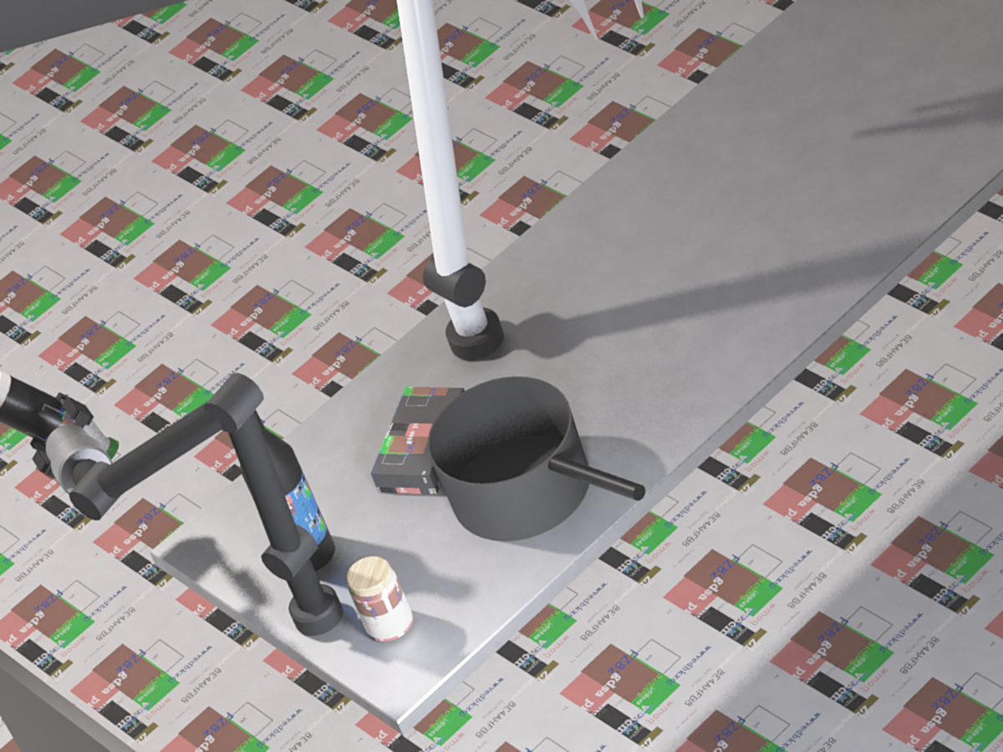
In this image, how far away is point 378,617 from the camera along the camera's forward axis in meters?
4.383

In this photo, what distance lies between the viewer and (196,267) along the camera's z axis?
6.203 m

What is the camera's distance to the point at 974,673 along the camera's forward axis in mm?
5042

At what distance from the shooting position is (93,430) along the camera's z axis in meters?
4.543

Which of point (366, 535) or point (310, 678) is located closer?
point (366, 535)

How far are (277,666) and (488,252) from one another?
0.968m

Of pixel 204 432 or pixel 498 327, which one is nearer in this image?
pixel 204 432

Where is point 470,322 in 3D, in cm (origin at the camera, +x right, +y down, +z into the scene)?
(-4.3, -7.6, 473.3)

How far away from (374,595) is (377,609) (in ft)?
0.075

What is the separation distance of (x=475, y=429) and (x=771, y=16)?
1924mm

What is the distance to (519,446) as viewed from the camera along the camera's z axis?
181.53 inches

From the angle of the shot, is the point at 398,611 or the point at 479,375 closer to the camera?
the point at 398,611

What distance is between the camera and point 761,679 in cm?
514.3

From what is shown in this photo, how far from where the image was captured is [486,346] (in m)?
4.748

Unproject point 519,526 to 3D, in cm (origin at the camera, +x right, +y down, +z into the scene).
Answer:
(2.4, 20.1, 447.1)

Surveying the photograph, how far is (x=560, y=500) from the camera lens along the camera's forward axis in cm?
447.0

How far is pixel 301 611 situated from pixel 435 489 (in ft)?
0.884
